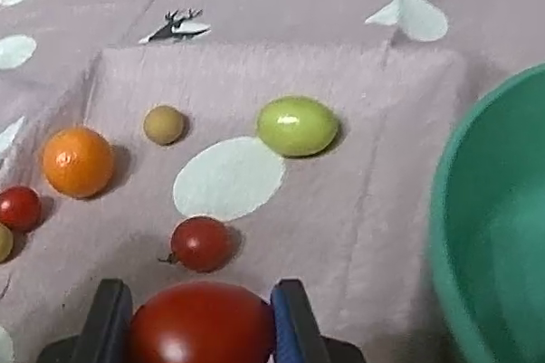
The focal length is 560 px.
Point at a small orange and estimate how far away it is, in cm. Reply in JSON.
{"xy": [74, 156], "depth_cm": 34.0}
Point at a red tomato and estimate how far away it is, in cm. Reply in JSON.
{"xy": [200, 339], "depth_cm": 10.3}
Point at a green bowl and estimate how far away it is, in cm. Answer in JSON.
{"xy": [537, 167], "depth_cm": 23.0}
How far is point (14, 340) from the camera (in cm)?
28.3
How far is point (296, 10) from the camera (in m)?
0.46
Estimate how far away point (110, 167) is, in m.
0.35
